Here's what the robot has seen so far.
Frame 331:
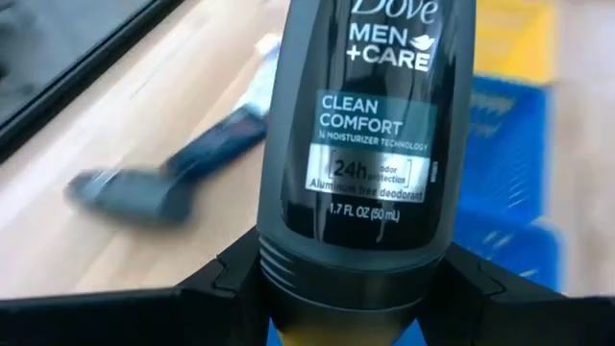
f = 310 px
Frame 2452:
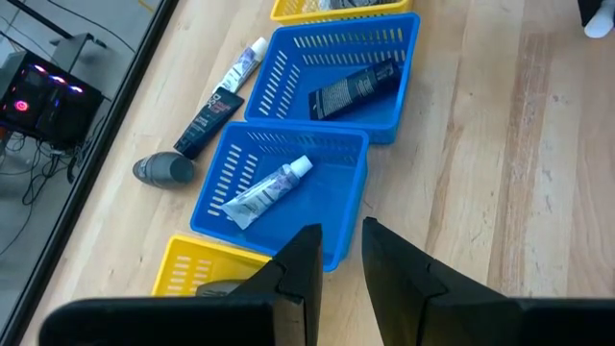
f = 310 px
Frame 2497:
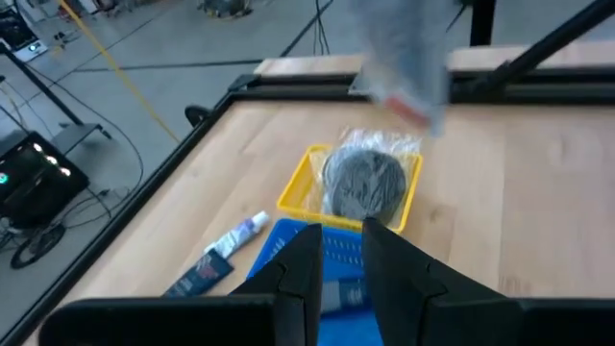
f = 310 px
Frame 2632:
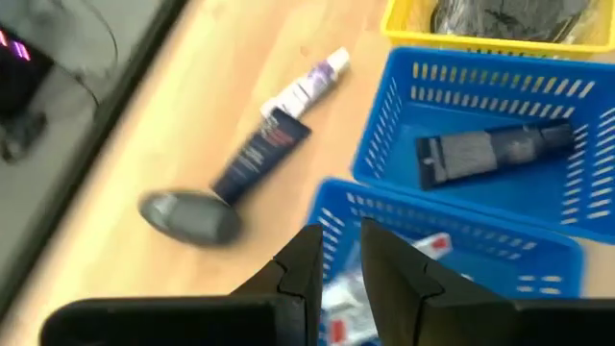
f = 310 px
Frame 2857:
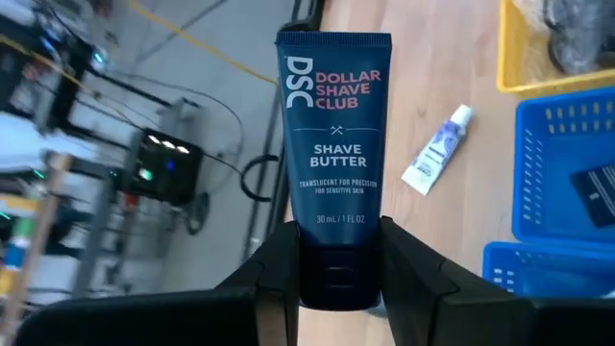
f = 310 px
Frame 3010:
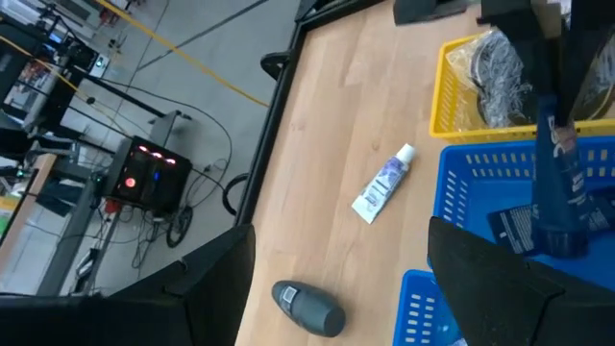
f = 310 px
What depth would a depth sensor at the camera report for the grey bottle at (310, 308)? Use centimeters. 32.8 centimetres
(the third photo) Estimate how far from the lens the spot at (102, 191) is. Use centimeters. 218.7 centimetres
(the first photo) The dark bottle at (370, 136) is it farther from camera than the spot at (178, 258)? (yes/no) No
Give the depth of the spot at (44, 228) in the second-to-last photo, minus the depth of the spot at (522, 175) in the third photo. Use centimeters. 160.2 centimetres
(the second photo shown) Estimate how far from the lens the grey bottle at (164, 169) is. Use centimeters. 35.7 centimetres
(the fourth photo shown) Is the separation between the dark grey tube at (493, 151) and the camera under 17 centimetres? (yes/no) No
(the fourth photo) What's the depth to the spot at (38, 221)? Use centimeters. 33.0 centimetres
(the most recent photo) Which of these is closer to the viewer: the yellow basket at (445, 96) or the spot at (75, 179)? The yellow basket at (445, 96)
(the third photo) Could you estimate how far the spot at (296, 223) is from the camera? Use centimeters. 35.4 centimetres
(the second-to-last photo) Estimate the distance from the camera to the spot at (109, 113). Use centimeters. 279.4 centimetres
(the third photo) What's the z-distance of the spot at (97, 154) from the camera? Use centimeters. 258.1 centimetres
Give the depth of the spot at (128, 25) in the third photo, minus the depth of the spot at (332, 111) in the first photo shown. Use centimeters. 518.7 centimetres
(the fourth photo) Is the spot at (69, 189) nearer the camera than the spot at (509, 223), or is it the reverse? The spot at (509, 223)
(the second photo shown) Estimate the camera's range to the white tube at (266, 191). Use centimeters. 30.8 centimetres
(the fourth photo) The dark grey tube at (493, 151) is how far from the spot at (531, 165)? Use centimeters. 2.7 centimetres
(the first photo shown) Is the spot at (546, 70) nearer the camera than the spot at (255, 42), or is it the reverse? The spot at (546, 70)
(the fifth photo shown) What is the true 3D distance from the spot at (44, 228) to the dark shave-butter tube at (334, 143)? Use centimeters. 256.6 centimetres
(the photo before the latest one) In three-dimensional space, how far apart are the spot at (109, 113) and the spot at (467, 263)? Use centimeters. 324.3 centimetres
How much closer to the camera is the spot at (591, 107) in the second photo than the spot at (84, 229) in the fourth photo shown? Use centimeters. 9.1 centimetres
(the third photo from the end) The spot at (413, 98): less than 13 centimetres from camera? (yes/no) No
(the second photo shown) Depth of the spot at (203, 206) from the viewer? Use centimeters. 29.9 centimetres
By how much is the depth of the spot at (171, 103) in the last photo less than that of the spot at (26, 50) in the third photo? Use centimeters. 125.0 centimetres
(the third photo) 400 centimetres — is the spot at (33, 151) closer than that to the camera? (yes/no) Yes
